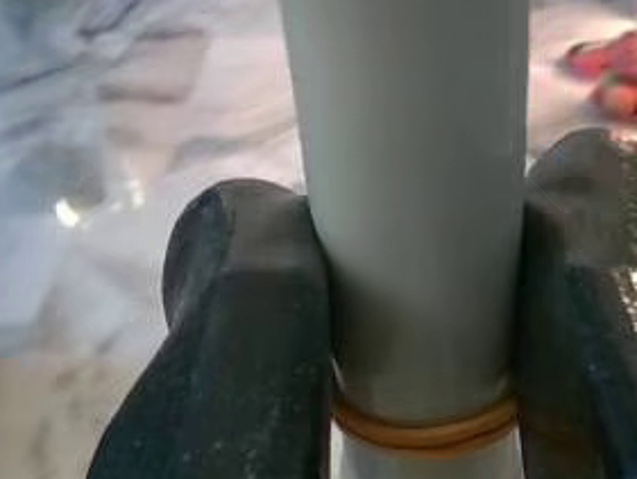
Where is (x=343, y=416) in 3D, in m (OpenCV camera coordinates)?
(0.003, 0.019, 0.100)

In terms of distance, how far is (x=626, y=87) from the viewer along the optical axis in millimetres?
1598

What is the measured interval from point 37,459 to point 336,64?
3.718 ft

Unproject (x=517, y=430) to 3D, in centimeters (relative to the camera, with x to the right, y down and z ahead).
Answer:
(2.1, 2.0, 9.8)

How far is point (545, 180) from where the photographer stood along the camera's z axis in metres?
0.094

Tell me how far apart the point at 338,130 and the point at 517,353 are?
1.20 inches

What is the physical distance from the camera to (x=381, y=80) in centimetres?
7.2

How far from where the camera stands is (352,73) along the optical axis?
0.072 meters

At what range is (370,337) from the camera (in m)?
0.090

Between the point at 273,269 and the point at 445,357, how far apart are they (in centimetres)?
2.0

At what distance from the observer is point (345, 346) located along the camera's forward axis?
93 mm

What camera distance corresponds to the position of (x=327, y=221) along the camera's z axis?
0.277ft

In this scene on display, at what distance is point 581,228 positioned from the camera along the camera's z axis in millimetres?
83

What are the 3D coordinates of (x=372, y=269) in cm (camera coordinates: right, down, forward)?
(0.5, 0.3, 8.4)

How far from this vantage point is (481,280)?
0.278 ft
